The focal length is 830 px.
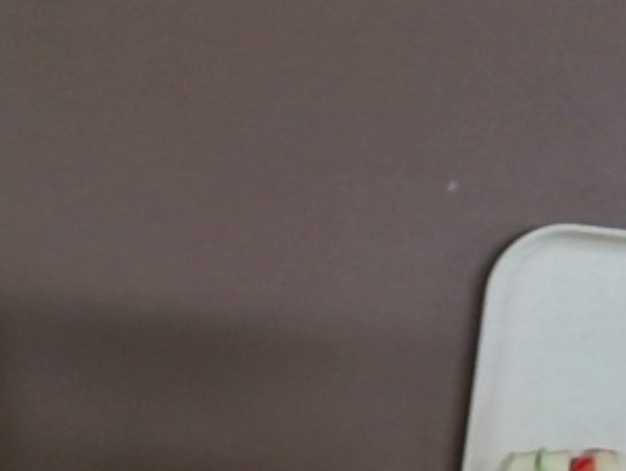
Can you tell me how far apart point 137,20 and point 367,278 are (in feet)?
0.514

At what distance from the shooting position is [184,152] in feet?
1.269

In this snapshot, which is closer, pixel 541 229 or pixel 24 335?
pixel 541 229

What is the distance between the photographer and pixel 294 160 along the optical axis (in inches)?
15.04

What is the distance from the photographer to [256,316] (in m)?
0.381

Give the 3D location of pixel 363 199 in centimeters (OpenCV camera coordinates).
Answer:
(2.3, -1.5, 37.9)

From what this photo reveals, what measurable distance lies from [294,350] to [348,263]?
0.047m

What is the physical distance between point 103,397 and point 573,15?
273 mm

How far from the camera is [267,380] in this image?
0.379 metres

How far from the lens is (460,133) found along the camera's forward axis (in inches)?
14.79

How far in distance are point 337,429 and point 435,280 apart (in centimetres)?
8.2

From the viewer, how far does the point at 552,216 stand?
1.214ft

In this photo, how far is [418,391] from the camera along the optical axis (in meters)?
0.373

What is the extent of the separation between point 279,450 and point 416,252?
111 millimetres

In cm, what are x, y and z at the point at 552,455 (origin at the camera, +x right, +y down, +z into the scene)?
(10.7, 9.8, 35.9)

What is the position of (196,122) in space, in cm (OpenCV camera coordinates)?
(-5.3, -5.0, 38.7)

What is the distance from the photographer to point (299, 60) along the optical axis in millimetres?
384

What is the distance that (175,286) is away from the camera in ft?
1.262
